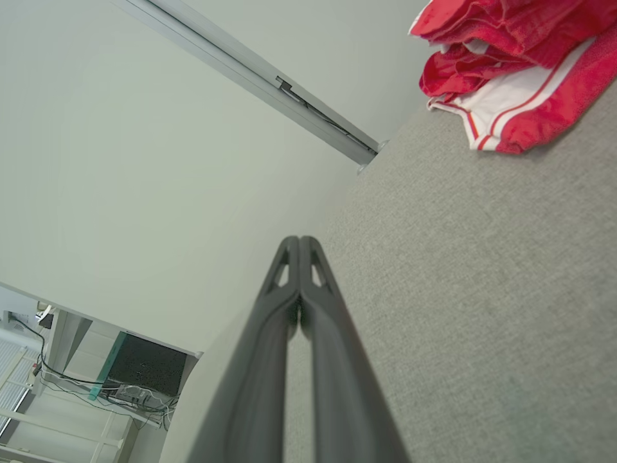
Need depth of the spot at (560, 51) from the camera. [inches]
7.3 inches.
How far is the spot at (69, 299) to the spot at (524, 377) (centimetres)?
128.0 centimetres.
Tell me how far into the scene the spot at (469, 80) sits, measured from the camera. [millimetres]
258 millimetres.
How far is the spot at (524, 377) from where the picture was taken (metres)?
0.145 metres.
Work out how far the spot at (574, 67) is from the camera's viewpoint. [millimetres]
186 millimetres.
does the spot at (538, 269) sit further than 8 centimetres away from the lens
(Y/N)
Y.
